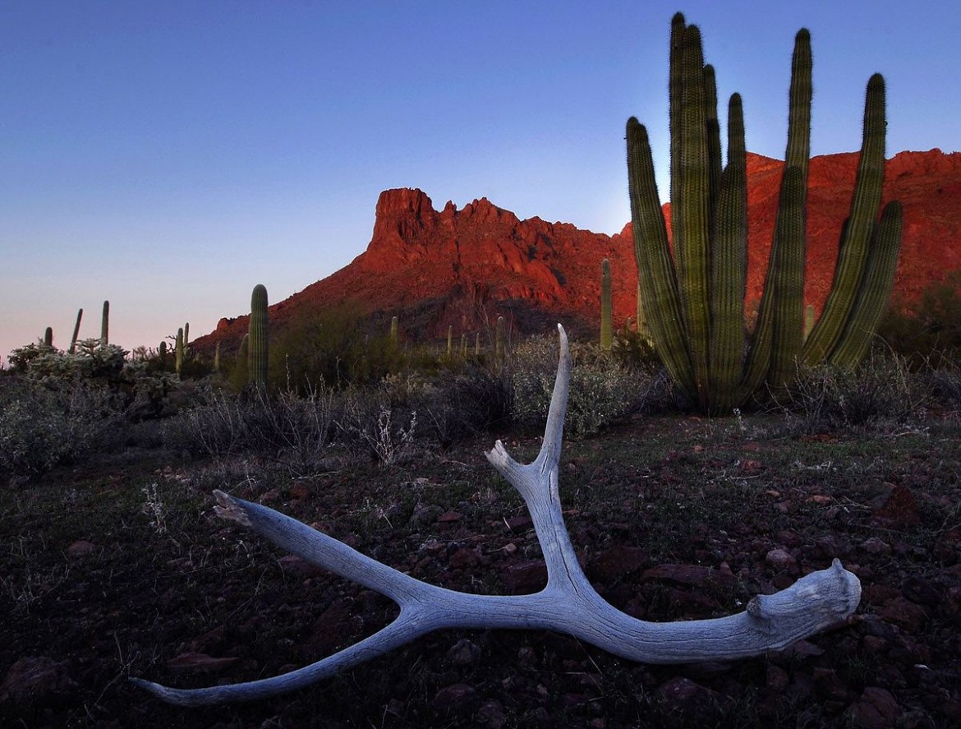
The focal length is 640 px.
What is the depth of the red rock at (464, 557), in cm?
267.6
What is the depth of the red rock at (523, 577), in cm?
238.7
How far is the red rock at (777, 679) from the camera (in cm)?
171.9
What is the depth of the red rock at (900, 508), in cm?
289.3
